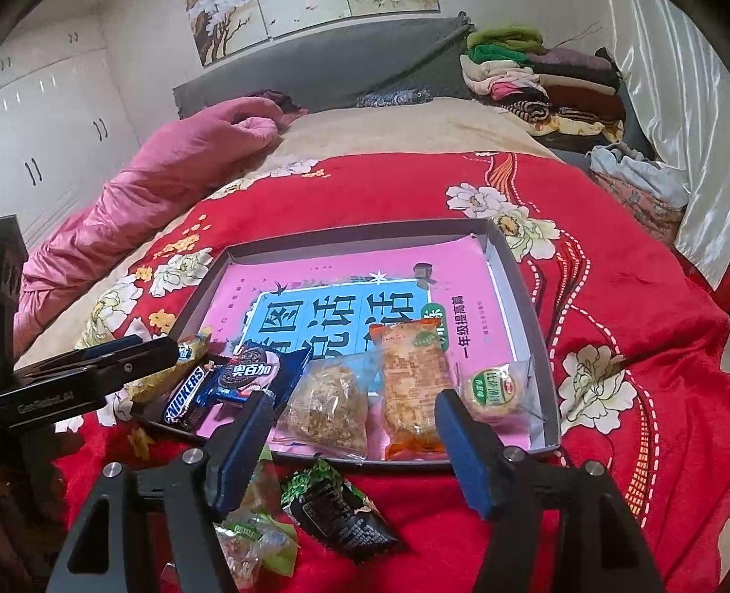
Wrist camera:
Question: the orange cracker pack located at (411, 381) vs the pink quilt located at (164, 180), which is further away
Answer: pink quilt

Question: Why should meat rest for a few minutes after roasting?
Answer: Resting helps the meat hold on to its juices when it is cut.

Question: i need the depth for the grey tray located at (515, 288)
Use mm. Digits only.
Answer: 216

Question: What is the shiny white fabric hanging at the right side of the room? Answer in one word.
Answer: Curtain

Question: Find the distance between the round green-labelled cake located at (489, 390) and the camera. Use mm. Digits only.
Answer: 152

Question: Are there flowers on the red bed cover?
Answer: Yes, pale ones.

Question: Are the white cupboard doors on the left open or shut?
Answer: They are shut.

